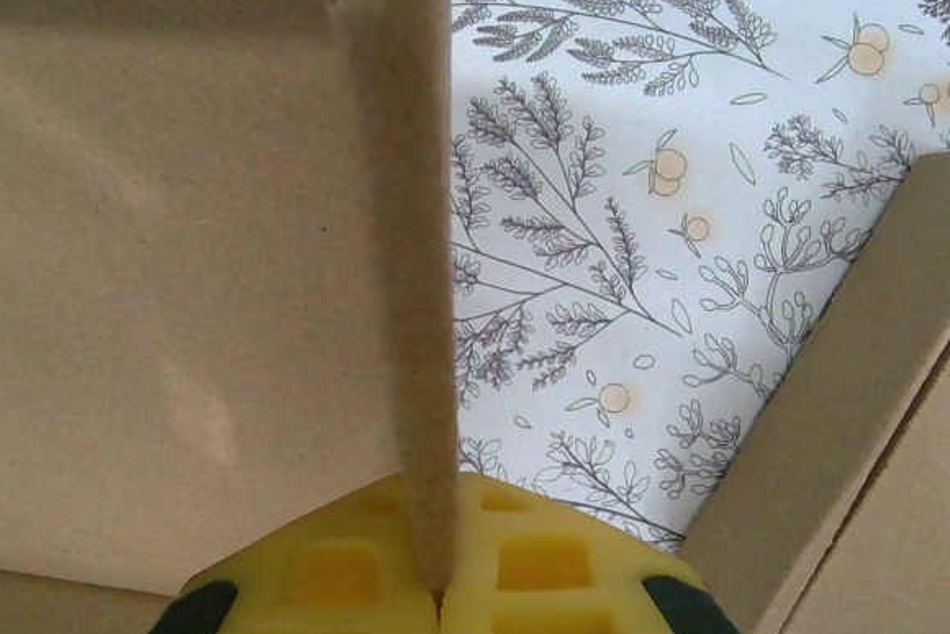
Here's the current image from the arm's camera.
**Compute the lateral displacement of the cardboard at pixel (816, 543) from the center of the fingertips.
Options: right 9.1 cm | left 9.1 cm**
right 9.1 cm

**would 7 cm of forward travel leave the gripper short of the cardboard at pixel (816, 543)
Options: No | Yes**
No

